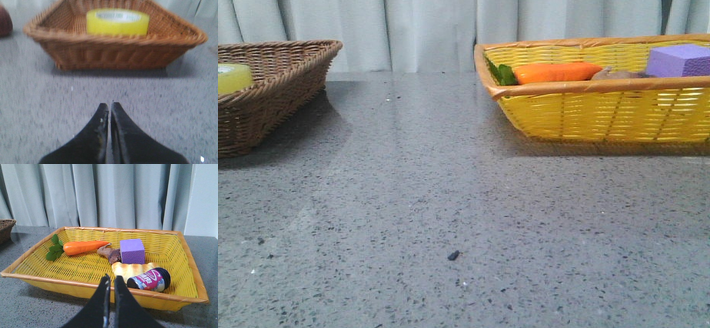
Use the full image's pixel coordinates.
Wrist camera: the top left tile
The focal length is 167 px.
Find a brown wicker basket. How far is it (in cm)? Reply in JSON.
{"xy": [112, 51], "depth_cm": 22.2}
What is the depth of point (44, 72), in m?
0.244
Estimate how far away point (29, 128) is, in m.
0.163
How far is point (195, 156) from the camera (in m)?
0.149
